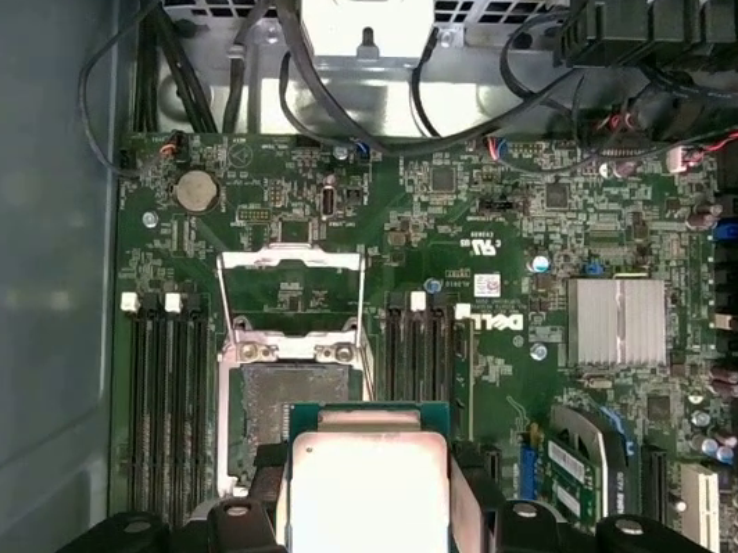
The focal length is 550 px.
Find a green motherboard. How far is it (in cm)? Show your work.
Location: (495, 265)
Edges: (113, 326), (714, 340)
Size in the image = √((714 - 113)² + (340 - 326)²) = 601 px
Actual size ≈ 30.0 cm
Distance = focal length · actual size / size in the image = 550 · 30.0 / 601 = 27.5 cm
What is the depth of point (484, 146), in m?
0.268
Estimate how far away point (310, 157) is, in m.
0.278
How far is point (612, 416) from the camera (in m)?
0.258
